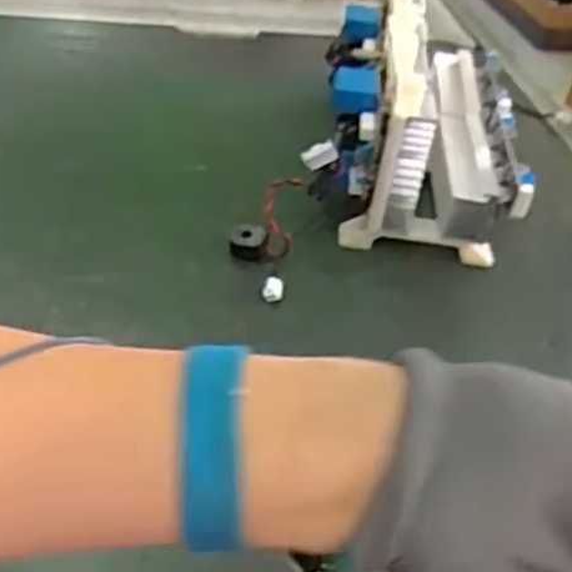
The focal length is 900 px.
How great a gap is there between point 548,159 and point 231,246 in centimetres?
35.0

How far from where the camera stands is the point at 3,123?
738 millimetres

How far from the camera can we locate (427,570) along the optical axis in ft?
0.872

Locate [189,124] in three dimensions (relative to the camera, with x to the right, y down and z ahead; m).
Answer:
(-0.086, -0.143, 0.781)

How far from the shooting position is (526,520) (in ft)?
0.873

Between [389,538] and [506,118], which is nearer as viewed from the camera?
[389,538]

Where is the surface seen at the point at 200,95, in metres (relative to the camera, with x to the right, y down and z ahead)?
(-0.080, -0.178, 0.821)

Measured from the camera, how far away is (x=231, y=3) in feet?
3.296

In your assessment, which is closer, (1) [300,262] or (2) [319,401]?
(2) [319,401]

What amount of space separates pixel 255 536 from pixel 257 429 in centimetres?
3.4

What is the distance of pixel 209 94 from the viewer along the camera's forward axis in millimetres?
825

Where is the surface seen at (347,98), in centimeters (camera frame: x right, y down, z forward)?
(4.4, -13.3, 62.8)

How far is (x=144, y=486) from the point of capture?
0.283 meters

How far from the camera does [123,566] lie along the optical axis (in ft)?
1.375

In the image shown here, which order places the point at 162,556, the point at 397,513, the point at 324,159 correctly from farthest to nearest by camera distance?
the point at 324,159
the point at 162,556
the point at 397,513

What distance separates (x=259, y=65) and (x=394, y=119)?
1.080 feet

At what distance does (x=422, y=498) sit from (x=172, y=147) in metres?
0.528

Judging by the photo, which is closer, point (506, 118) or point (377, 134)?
point (377, 134)

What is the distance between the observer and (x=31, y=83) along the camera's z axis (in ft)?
2.656

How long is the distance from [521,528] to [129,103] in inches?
24.86

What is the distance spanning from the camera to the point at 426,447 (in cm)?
26.7

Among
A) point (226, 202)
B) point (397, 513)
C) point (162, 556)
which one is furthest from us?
point (226, 202)
